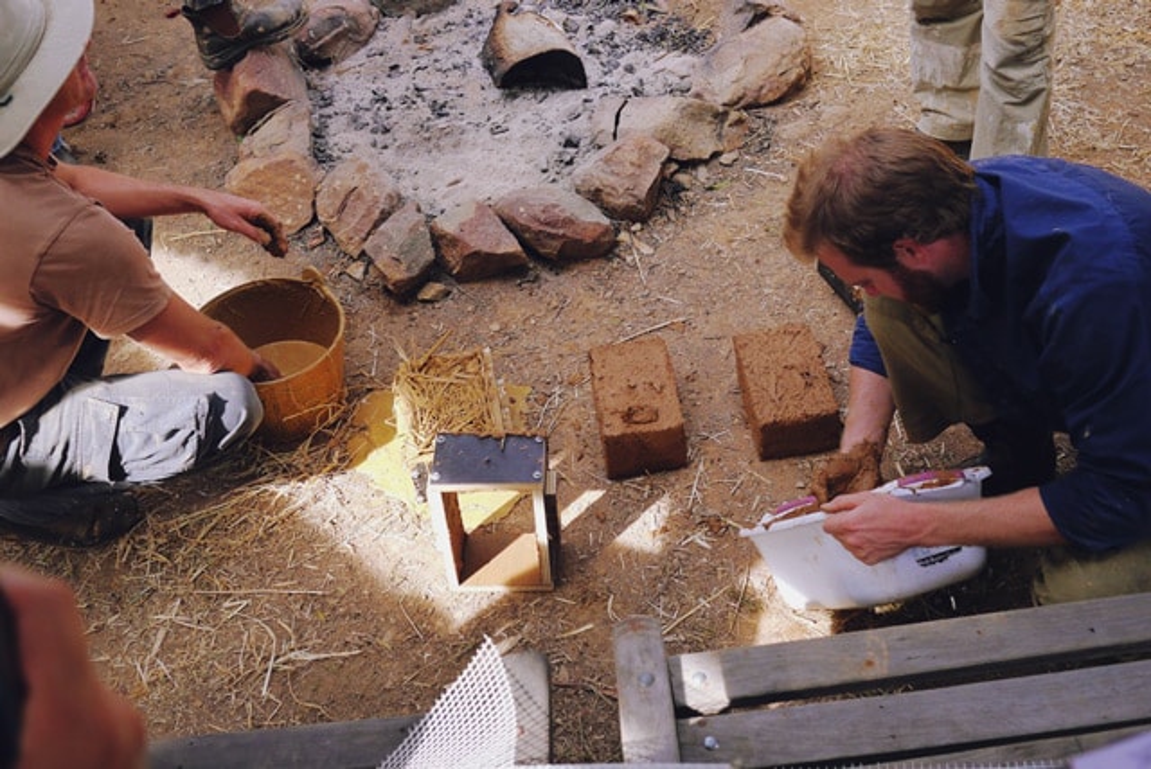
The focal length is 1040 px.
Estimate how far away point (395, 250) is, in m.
4.066
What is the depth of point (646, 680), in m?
2.061
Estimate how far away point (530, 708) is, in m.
2.332
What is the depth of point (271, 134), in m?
4.750
